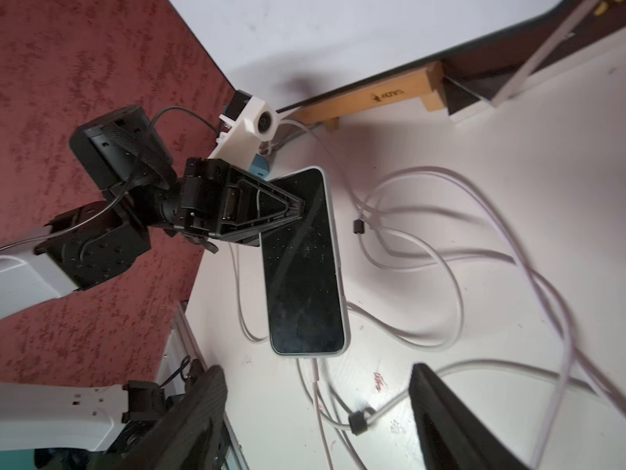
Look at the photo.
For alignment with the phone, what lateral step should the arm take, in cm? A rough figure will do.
1 centimeter to the left
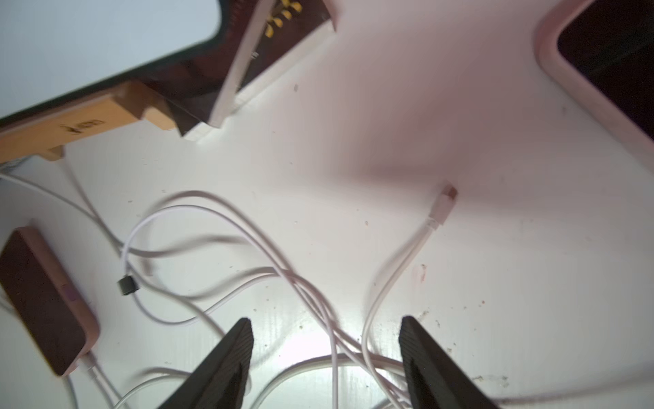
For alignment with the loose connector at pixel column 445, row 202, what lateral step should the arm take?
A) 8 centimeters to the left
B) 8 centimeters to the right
B
